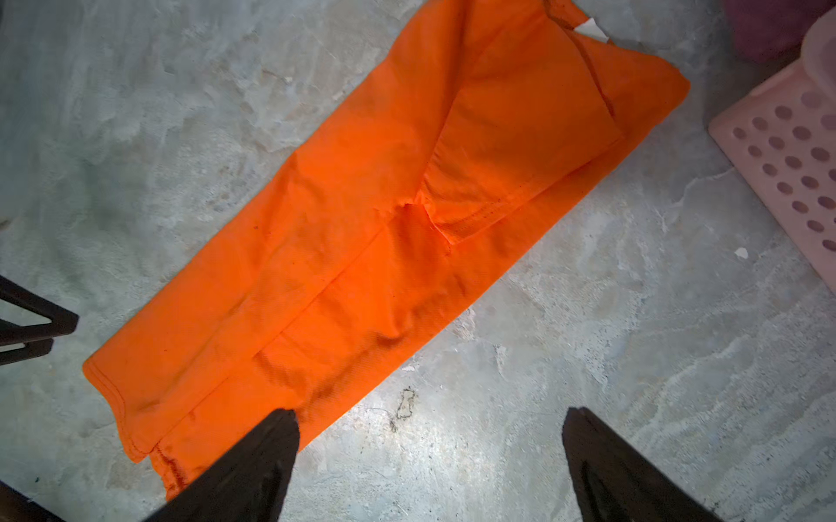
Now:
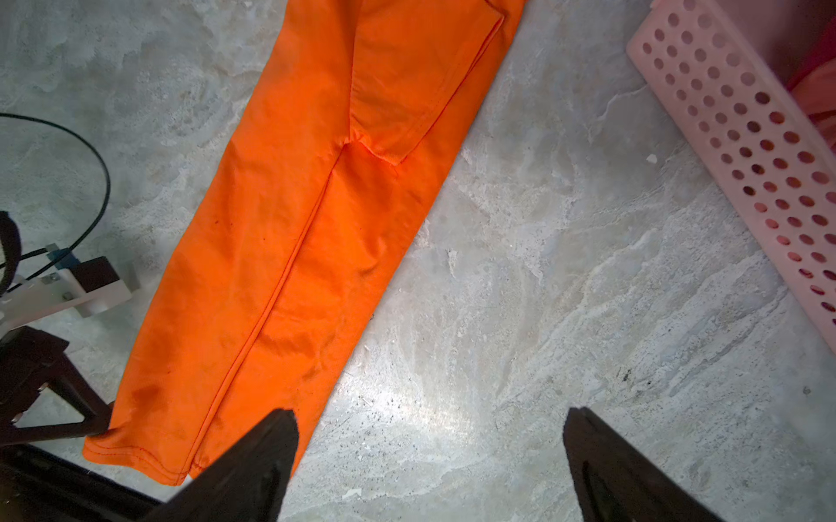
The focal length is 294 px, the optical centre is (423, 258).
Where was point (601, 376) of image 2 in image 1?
hidden
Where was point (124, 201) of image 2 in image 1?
[159, 274]
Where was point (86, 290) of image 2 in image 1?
moved
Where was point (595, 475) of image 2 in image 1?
on the gripper
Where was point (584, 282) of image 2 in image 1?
[658, 393]
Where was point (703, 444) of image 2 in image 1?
out of view
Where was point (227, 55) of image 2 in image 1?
[266, 131]
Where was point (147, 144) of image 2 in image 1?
[184, 218]
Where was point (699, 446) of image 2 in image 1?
out of view
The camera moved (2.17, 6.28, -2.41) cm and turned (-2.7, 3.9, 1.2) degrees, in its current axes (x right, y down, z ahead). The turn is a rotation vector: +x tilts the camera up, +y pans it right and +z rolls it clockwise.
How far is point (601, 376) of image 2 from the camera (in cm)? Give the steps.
Same point in image 1: hidden, so can't triangulate
Depth by eye ≈ 27.3 cm
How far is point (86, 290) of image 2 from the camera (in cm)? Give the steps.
Same point in image 1: it moved, so can't triangulate
Depth by eye ≈ 27.8 cm
